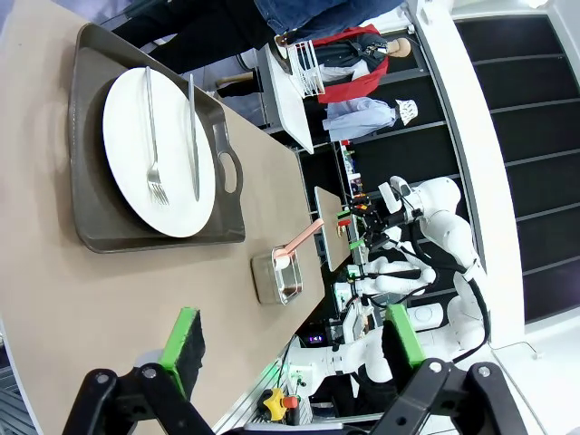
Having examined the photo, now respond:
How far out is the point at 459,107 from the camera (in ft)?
12.90

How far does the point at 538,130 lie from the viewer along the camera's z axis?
3.51 m

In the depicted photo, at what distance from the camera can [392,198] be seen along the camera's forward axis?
2.558 ft

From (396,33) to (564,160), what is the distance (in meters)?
3.11

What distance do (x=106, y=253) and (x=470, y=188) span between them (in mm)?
4524

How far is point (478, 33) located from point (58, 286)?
5.47 meters

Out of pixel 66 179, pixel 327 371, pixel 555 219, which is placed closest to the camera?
pixel 66 179

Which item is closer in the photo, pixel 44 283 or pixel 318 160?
pixel 44 283

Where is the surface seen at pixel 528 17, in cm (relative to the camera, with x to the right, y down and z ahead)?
(377.5, -322.9, 342.4)

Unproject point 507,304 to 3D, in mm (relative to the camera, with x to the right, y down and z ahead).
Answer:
(2932, 1104, 3658)

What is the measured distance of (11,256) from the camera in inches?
8.28

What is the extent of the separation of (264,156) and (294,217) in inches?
10.37

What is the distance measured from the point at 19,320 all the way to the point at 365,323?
10.116ft

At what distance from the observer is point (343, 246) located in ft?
9.36

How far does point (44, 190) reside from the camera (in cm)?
25.8

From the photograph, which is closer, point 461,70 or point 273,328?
point 273,328

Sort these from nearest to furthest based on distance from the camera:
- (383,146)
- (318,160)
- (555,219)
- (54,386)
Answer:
(54,386) < (555,219) < (383,146) < (318,160)

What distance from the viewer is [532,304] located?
140.18 inches

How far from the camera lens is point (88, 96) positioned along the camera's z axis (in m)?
0.32

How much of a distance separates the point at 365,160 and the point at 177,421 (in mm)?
5030

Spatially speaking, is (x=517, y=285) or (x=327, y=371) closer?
(x=327, y=371)

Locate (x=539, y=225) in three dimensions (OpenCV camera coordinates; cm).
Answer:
(339.2, 3.2, 354.9)

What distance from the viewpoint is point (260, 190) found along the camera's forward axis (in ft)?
2.75
